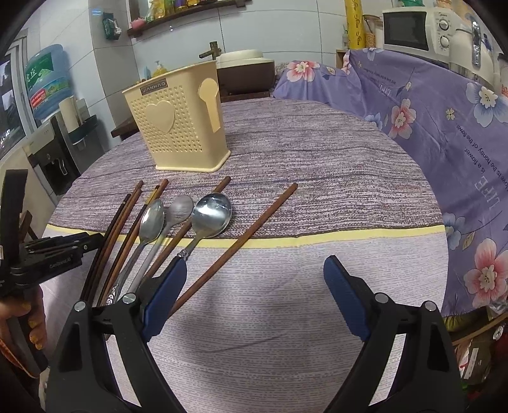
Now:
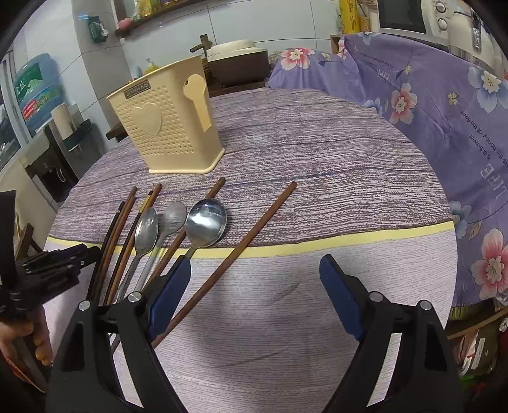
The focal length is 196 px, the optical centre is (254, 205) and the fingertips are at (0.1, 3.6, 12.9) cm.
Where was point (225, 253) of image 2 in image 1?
[229, 243]
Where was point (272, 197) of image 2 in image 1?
[274, 196]
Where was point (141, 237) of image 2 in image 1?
[146, 226]
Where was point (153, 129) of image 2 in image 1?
[165, 126]
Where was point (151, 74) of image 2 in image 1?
[169, 74]
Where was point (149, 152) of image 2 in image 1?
[158, 148]
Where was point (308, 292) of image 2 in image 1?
[306, 281]
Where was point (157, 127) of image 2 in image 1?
[169, 125]
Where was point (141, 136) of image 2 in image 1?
[152, 133]
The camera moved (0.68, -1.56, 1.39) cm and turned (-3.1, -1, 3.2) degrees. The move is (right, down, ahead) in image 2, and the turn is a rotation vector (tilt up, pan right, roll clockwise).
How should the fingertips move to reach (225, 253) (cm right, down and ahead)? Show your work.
In image 1: (229, 243)
Lens distortion: small
Without the rotation = (229, 243) rotated by (3.1, 1, -3.2) degrees = (235, 233)
Parallax in y = 233 - 253 = -20 px
Pixels from centre = 233 - 205 = 28 px
Depth = (focal length * move down - pixels from centre * move ahead) / parallax = (196 * (-1.56) - 28 * 1.39) / (-20) = (-305.76 - 38.92) / (-20) = -344.68 / (-20) = 17.2 cm
Right of the camera = (x - centre x) * depth / focal length = (225 - 254) * 17.2 / 196 = -2.5 cm
Down from the camera = (y - centre y) * depth / focal length = (253 - 205) * 17.2 / 196 = 4.2 cm
Offset = (right, down, depth) - fingertips = (-2.5, 4.2, 17.2) - (0.1, 3.6, 12.9) = (-2.6, 0.6, 4.3) cm
Between the fingers? no
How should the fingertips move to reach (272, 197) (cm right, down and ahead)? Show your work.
In image 1: (274, 196)
Lens distortion: small
Without the rotation = (274, 196) rotated by (3.1, 1, -3.2) degrees = (277, 184)
Parallax in y = 184 - 197 = -13 px
Pixels from centre = 184 - 205 = -21 px
Depth = (focal length * move down - pixels from centre * move ahead) / parallax = (196 * (-1.56) - (-21) * 1.39) / (-13) = (-305.76 - (-29.19)) / (-13) = -276.57 / (-13) = 21.3 cm
Right of the camera = (x - centre x) * depth / focal length = (272 - 254) * 21.3 / 196 = 2.0 cm
Down from the camera = (y - centre y) * depth / focal length = (197 - 205) * 21.3 / 196 = -0.9 cm
Offset = (right, down, depth) - fingertips = (2.0, -0.9, 21.3) - (0.1, 3.6, 12.9) = (1.9, -4.5, 8.4) cm
Between the fingers? no
